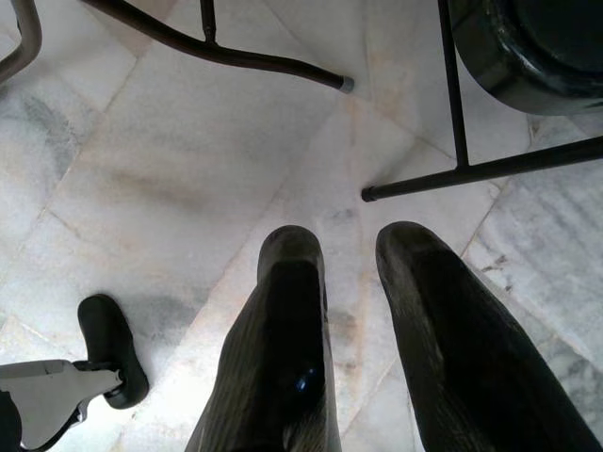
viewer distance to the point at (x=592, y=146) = 37.6 cm.
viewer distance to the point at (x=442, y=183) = 52.8 cm.
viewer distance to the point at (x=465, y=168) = 49.1 cm.
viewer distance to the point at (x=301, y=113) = 65.5 cm.
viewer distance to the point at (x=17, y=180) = 64.7 cm.
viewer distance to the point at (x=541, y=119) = 66.8 cm.
